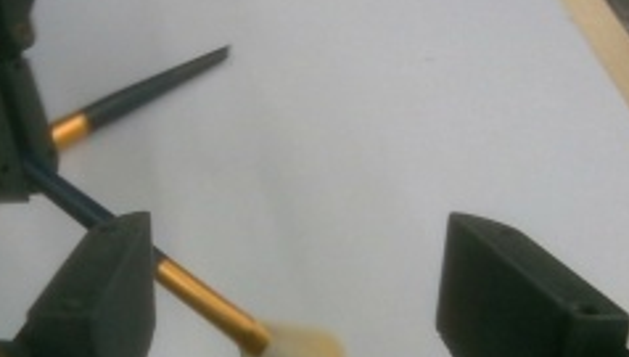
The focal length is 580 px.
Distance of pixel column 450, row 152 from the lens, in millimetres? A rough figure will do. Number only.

362

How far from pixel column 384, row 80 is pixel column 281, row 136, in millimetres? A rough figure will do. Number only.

90

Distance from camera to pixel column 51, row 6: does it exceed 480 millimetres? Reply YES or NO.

NO

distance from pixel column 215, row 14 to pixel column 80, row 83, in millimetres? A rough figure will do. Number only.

98

